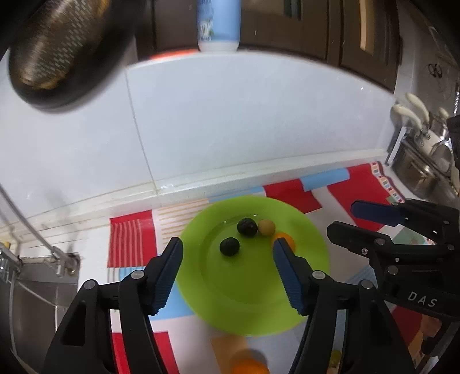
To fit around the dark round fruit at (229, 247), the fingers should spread 3 cm.
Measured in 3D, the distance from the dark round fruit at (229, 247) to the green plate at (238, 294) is 7 cm.
